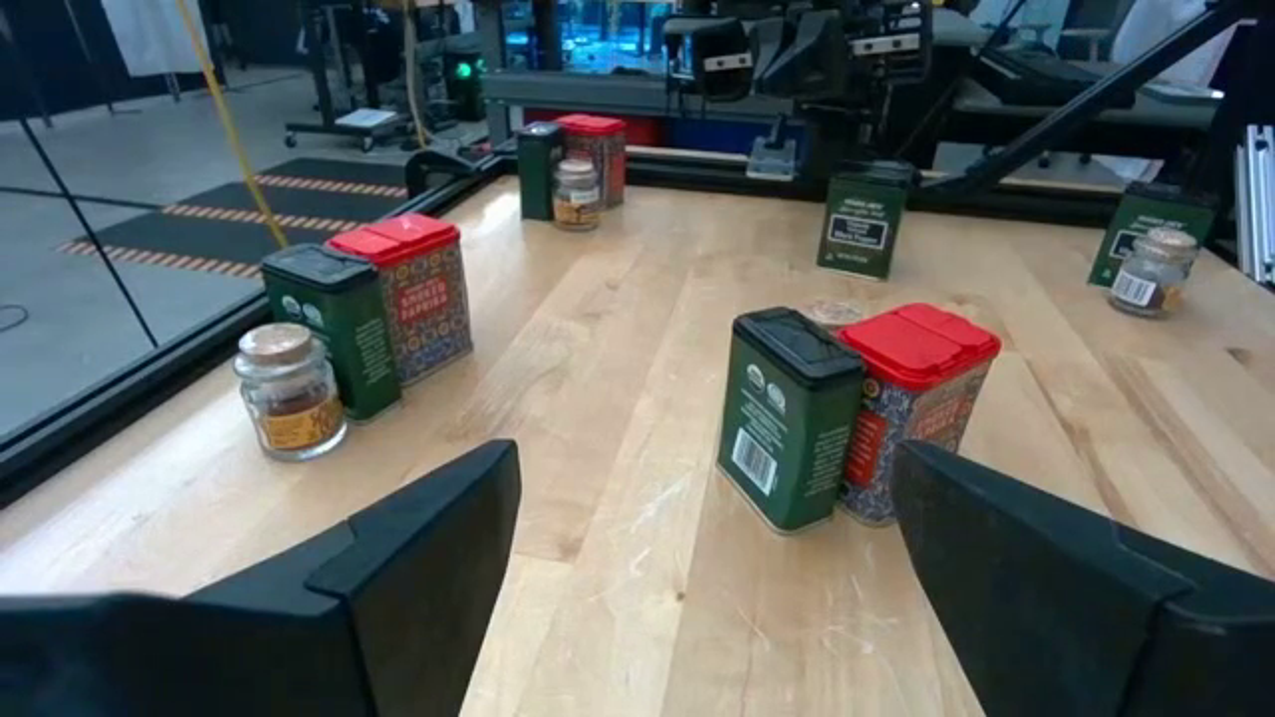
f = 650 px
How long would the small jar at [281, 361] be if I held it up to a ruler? Approx. 6.7 cm.
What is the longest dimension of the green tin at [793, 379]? Approx. 9.3 cm.
